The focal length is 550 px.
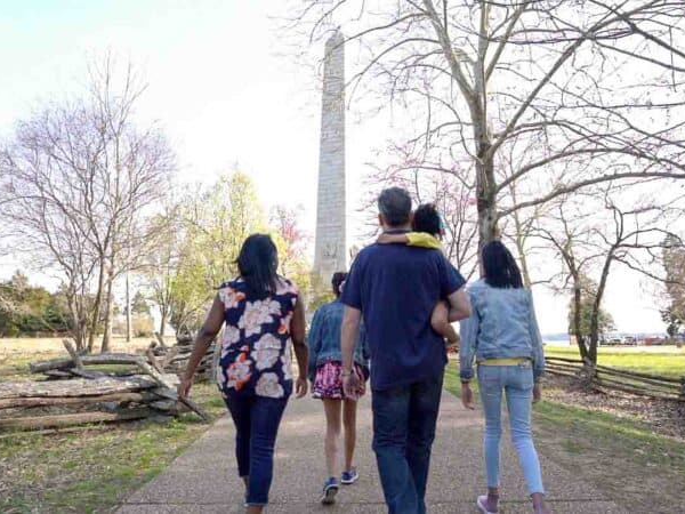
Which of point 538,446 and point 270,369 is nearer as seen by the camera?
point 270,369

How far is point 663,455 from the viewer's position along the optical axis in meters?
6.20

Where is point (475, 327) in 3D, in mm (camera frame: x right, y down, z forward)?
(833, 440, 3438)

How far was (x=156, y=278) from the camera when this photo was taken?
2494 cm

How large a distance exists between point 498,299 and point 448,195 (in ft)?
65.2

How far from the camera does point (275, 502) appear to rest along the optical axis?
12.7 feet

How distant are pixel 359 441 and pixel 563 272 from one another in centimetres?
1564

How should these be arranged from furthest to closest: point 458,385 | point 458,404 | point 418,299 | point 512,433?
point 458,385 > point 458,404 > point 512,433 > point 418,299

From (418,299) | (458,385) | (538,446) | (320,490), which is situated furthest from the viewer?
(458,385)

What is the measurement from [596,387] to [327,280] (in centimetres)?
1207

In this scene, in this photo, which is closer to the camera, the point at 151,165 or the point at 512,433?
the point at 512,433

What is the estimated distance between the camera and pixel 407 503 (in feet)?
8.37

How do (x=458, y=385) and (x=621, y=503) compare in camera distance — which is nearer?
(x=621, y=503)

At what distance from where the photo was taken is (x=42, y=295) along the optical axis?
107 ft

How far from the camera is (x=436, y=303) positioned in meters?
2.73

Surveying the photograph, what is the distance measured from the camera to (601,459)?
5268 mm

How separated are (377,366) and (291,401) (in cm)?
707

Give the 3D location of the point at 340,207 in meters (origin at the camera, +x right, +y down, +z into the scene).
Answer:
(-0.06, -2.00, 22.31)

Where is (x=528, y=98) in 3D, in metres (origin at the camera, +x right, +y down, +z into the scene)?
(3.11, -2.65, 9.19)

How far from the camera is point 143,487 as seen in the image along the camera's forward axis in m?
4.26

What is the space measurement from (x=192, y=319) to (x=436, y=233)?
31.5 metres

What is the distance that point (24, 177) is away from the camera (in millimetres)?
17538

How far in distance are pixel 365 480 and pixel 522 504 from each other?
123 cm
